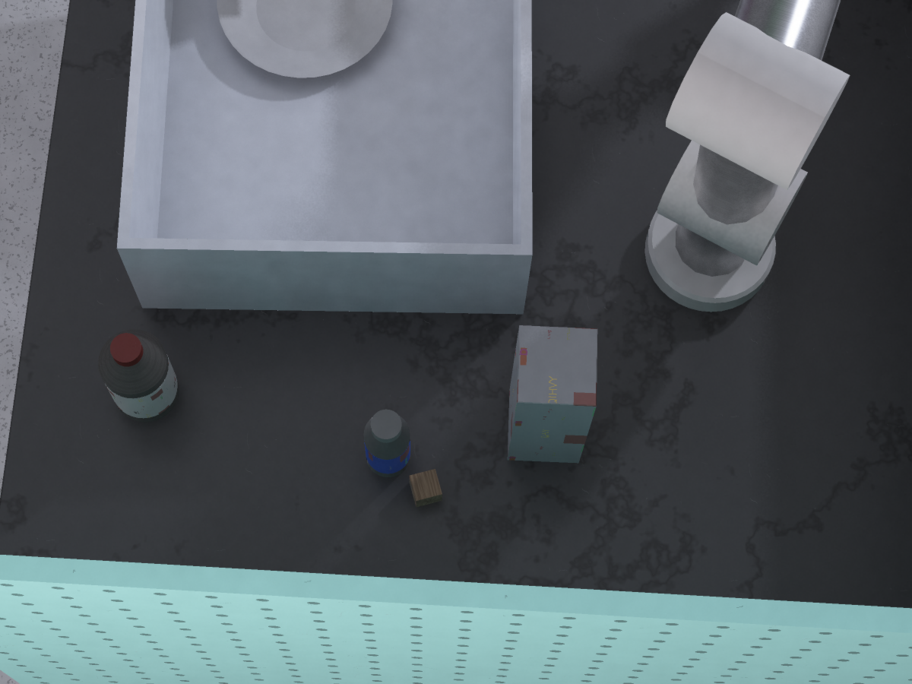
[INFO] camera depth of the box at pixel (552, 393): 1.69 meters
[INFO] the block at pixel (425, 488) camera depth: 1.84 meters
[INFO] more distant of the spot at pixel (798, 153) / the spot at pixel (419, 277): the spot at pixel (419, 277)
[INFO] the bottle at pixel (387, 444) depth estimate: 1.78 meters
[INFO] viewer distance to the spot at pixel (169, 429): 1.88 meters
